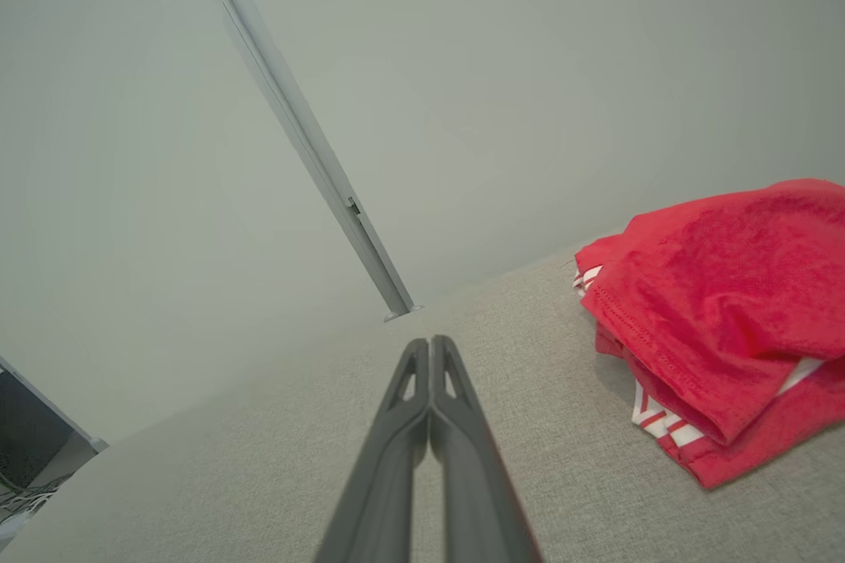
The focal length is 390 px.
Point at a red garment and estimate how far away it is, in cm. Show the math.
Position in the image: (743, 312)
Endpoints: (710, 197), (827, 426)
Apparent span = sqrt((827 - 710)^2 + (426 - 197)^2) = 257 px
Real span ≈ 14.9 cm
Distance = focal length * real span / apparent span = 390 * 14.9 / 257 = 22.6 cm
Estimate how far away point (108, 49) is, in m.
0.660
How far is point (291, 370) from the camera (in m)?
0.538
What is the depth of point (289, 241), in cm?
81.5
